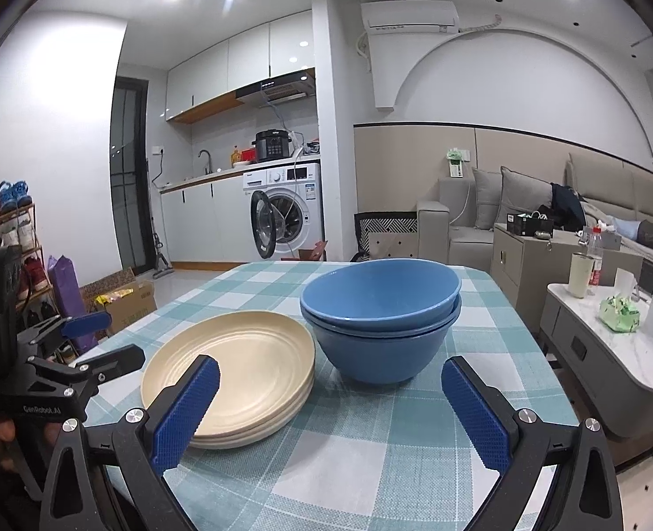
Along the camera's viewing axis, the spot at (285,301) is 0.5 meters out.
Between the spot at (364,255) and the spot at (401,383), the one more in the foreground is the spot at (401,383).
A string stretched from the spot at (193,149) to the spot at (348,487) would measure 3.4 meters.
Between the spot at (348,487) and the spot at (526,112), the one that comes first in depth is the spot at (348,487).
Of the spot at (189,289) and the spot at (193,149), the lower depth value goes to the spot at (189,289).
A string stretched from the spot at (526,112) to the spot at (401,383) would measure 2.6 meters.
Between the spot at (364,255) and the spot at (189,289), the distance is 1.5 meters.
